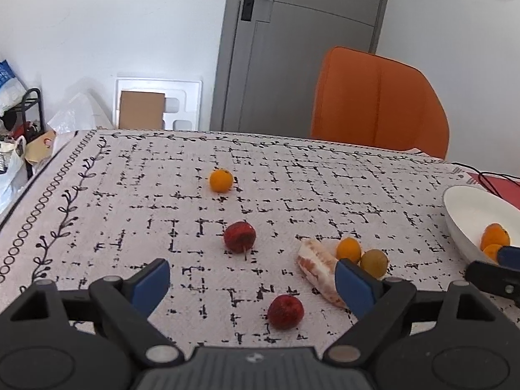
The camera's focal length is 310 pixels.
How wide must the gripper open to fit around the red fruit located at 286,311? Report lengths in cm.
2.5 centimeters
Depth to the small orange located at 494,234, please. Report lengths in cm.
28.0 centimeters
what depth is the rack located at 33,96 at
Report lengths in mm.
1356 millimeters
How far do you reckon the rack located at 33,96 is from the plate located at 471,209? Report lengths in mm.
1917 millimeters
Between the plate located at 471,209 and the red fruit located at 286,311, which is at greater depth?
the plate
